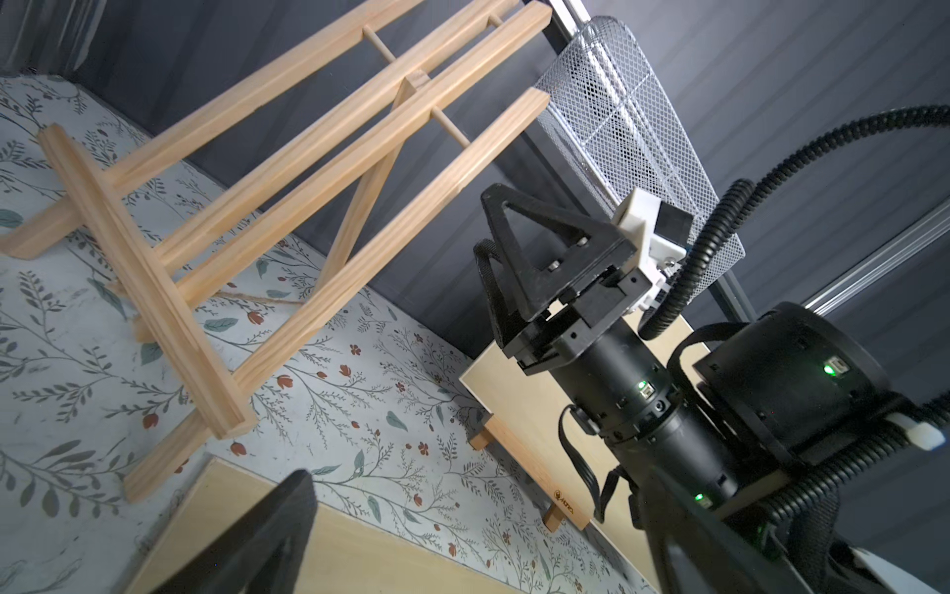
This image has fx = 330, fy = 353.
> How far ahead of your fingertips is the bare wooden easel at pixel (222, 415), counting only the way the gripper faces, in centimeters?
7.0 centimetres
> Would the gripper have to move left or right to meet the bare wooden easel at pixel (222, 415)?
left
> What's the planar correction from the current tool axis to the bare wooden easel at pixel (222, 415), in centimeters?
left: 13.5 centimetres / down: 4.5 centimetres
